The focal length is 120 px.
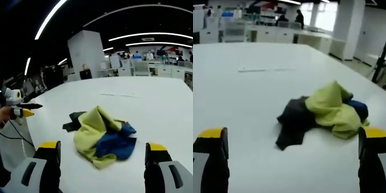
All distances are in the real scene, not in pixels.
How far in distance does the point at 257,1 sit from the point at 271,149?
23.292 feet

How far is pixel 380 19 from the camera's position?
3067 millimetres

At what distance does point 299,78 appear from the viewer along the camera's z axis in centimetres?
53.4

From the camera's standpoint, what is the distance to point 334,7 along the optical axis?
414.3 cm

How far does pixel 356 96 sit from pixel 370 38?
4.986 metres

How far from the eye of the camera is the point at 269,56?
0.723 meters

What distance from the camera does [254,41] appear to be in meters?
2.208

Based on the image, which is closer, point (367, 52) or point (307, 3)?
point (367, 52)

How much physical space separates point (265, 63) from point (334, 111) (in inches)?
17.89

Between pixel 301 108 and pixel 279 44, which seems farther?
pixel 279 44

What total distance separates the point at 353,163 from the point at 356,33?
190.46 inches

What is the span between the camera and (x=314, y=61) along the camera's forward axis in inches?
30.88

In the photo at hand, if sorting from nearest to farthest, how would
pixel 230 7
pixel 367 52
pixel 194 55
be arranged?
1. pixel 194 55
2. pixel 367 52
3. pixel 230 7

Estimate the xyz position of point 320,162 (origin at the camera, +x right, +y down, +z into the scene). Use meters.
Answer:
(0.063, 0.143, 0.227)

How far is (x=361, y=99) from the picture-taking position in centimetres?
46.1

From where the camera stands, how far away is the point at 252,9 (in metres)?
4.640

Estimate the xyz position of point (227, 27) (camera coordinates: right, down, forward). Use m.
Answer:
(-1.189, -1.237, 1.777)

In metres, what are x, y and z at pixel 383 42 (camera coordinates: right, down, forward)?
(3.626, -1.913, 3.272)

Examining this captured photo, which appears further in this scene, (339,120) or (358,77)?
(358,77)

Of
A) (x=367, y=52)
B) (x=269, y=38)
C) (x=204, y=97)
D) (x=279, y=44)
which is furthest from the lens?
(x=367, y=52)

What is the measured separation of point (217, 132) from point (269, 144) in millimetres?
182

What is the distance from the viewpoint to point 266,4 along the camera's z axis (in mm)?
5020

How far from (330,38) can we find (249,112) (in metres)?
3.389
